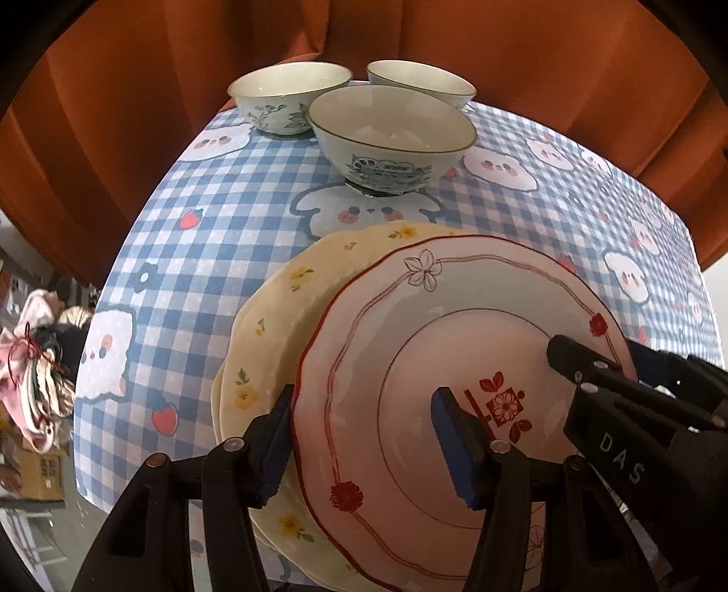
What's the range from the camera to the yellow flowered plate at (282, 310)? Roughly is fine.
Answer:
13 cm.
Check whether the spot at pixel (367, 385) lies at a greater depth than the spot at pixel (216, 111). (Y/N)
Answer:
N.
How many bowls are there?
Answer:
There are three bowls.
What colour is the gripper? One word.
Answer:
Black
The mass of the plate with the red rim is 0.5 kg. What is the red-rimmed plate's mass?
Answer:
The red-rimmed plate's mass is 0.5 kg.
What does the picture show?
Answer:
A black robotic gripper is holding a red-rimmed plate over a patterned tablecloth with other dishes on it.
